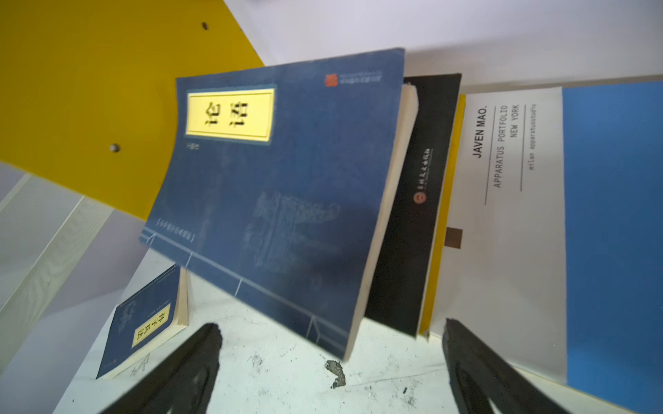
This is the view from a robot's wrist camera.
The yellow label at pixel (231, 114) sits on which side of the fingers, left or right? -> Left.
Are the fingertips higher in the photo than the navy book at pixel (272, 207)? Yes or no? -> No.
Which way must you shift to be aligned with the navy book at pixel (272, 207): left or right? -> Left.
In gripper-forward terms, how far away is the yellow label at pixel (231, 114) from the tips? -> Around 11.0 centimeters.
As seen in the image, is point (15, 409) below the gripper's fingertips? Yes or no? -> Yes.
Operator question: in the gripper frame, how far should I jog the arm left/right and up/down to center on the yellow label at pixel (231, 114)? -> 6.5 centimeters to the left and 6.4 centimeters up.
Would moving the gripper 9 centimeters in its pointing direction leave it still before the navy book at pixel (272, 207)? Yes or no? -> No.
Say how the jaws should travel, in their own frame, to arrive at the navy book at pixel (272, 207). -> 3.0 centimeters to the left, 2.3 centimeters up and 5.8 centimeters forward.
